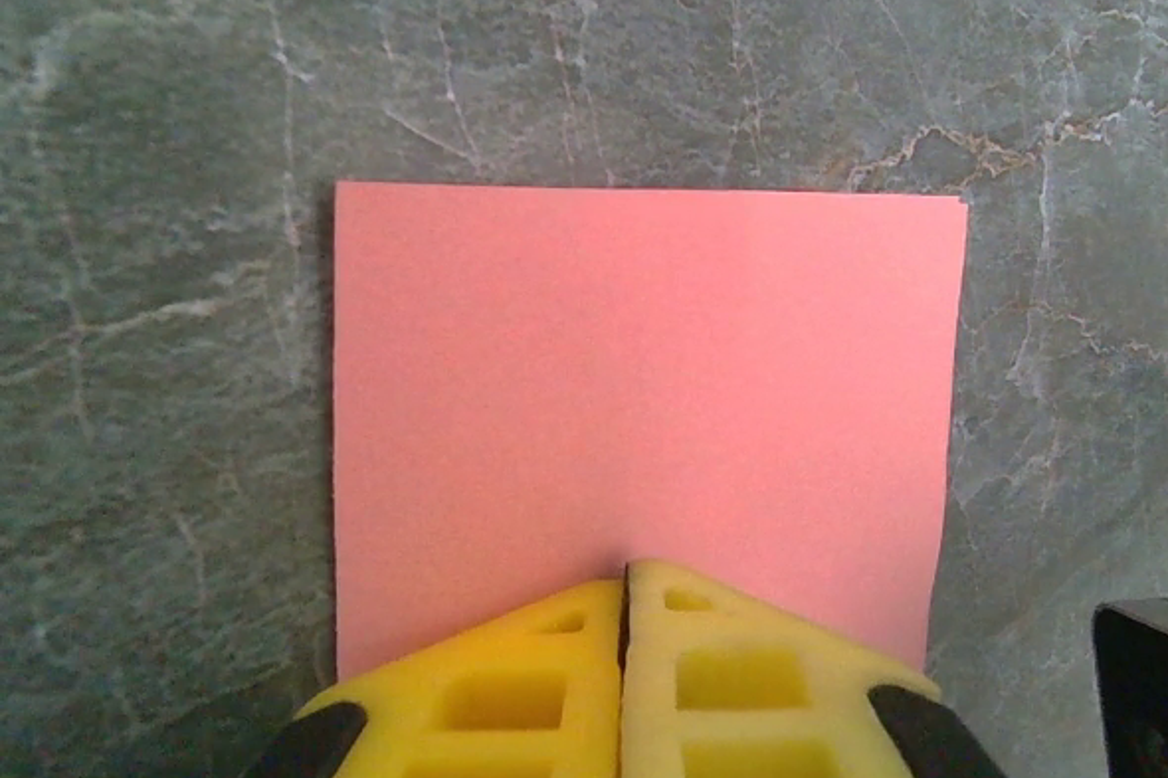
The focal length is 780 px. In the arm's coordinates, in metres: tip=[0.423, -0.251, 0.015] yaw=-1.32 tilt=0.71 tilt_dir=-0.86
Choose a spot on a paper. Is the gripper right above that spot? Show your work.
Paper: pixel (586, 381)
Going straight down, the gripper lands at: (630, 600)
Gap right in the picture ≈ -0.006 m
Gap up in the picture ≈ 0.028 m
Picture right, in the arm's axes = (cos(yaw), sin(yaw)) = (cos(-1.32), sin(-1.32)) = (0.248, -0.969)
Picture up, in the arm's axes = (-sin(yaw), cos(yaw)) = (0.969, 0.248)
Move = gap right × picture right + gap up × picture up = -0.006 × (0.248, -0.969) + 0.028 × (0.969, 0.248) = (0.026, 0.013) m
Target = tip + move = (0.423, -0.251) + (0.026, 0.013) = (0.449, -0.238) m
Distance to move = √(0.026² + 0.013²) = 0.029 m
Lined up (within 0.02 m)? 0.029 ≥ 0.02, so no
